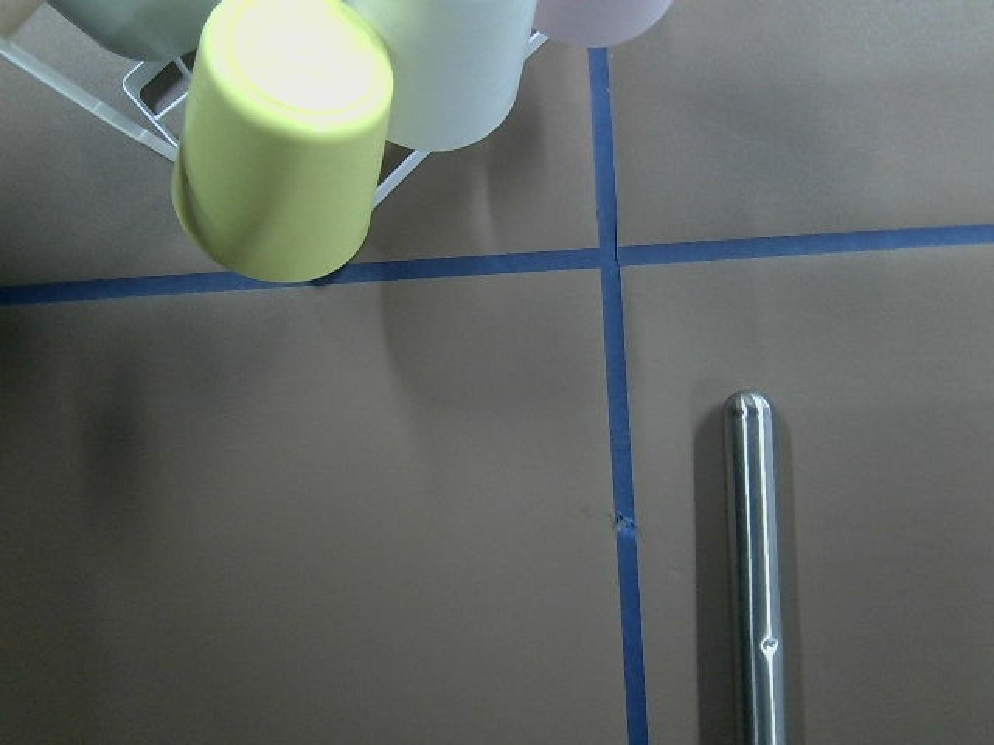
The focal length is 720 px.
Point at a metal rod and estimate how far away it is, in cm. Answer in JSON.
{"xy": [750, 443], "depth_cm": 34.2}
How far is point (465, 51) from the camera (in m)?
0.23
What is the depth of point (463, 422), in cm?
36.2
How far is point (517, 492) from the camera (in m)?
0.36
